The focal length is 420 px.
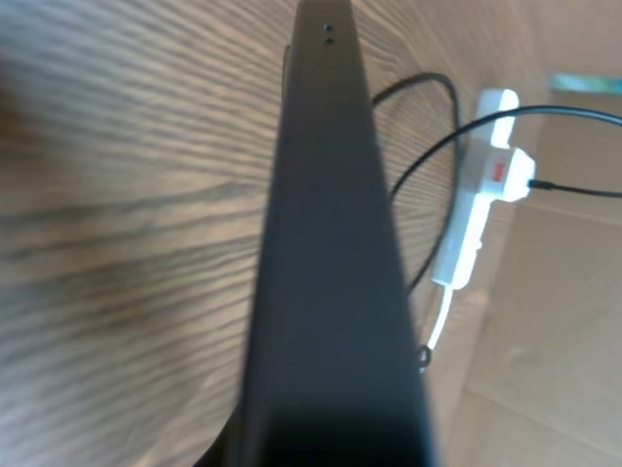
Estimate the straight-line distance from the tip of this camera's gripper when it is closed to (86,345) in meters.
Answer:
0.082

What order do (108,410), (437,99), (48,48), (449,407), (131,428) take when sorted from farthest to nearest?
(437,99), (108,410), (48,48), (449,407), (131,428)

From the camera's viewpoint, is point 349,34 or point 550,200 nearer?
point 349,34

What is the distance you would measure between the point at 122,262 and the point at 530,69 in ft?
2.009

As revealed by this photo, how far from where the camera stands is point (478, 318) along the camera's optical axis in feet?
2.578

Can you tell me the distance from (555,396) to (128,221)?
880 mm

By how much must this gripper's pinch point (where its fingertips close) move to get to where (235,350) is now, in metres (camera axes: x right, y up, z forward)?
(-0.032, -0.024, 0.112)

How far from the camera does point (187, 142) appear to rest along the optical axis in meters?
0.150

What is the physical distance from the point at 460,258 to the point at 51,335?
0.395 metres

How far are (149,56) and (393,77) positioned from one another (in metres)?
0.175

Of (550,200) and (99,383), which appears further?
(550,200)

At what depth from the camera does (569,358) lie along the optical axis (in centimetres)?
77.9

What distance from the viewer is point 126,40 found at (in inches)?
4.81

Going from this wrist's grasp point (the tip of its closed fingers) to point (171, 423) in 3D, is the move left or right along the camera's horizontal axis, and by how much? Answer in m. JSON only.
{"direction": "left", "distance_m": 0.018}

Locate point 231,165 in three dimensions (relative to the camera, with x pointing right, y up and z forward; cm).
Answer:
(-3.3, 2.8, 17.1)

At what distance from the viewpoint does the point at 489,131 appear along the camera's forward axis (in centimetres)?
42.1

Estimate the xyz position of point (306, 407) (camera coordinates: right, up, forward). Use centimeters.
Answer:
(-0.1, -1.8, 4.5)

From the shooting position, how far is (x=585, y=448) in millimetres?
764

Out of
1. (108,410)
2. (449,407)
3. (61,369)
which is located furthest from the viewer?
(108,410)

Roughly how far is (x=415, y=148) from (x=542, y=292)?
61.6 cm

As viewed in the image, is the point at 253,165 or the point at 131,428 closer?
the point at 131,428

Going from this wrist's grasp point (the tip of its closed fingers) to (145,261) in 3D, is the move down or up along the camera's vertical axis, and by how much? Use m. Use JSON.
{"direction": "up", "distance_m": 0.024}

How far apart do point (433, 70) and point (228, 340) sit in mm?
243

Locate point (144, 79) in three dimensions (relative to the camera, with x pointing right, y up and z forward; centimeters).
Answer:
(-5.3, 4.8, 13.0)

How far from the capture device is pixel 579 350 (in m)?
0.770

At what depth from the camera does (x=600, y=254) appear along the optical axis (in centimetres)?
75.4

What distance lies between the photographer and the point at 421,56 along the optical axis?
0.954 ft
